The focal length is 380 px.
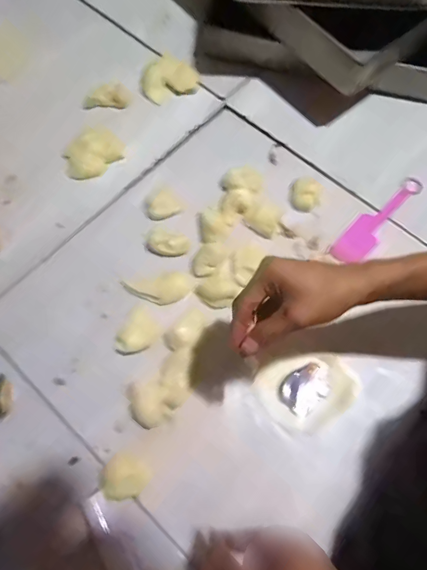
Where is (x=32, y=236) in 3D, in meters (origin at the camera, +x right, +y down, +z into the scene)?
(-0.257, -0.069, 0.538)

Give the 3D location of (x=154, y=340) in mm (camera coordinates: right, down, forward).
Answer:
(-74, 69, 477)

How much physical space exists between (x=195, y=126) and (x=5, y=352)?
0.434 meters

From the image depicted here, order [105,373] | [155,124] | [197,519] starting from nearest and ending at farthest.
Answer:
[197,519] → [105,373] → [155,124]

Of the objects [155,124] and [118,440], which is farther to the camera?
[155,124]

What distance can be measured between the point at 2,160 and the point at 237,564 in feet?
1.999

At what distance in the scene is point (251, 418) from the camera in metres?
0.453

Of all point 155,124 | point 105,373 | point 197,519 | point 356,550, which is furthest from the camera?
point 155,124

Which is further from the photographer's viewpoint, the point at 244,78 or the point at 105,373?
the point at 244,78

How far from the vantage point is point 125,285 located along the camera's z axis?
0.503 metres

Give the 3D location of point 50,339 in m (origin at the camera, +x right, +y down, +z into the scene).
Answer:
(-0.207, 0.068, 0.480)

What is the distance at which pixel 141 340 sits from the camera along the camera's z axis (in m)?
0.476

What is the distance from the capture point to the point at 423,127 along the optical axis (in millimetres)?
643

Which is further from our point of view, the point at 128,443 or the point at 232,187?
the point at 232,187

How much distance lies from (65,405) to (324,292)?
33.1cm

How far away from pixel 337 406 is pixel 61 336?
1.153ft

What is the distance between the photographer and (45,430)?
442mm

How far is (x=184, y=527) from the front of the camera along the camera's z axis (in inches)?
16.22

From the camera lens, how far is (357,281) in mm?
314

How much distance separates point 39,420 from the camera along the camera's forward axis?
1.460ft

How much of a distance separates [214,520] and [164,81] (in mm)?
627

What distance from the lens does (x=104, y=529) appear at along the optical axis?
39.9cm

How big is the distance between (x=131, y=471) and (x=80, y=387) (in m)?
0.114
